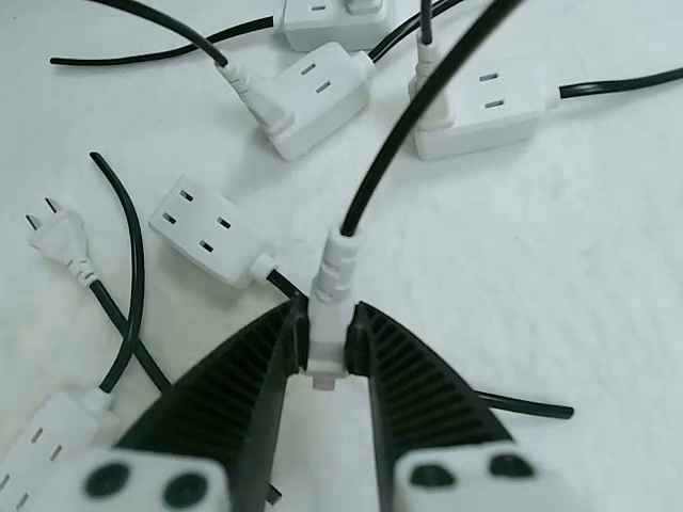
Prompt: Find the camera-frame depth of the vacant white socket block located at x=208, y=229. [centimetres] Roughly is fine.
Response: 20 centimetres

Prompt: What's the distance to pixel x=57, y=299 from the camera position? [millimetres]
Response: 235 millimetres

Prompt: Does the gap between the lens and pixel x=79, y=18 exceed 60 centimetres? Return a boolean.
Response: false

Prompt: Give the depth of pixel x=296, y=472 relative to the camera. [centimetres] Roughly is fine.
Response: 19 centimetres

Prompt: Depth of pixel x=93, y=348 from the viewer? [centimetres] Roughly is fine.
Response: 22 centimetres

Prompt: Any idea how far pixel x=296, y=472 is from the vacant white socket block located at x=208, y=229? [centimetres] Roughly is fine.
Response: 10 centimetres

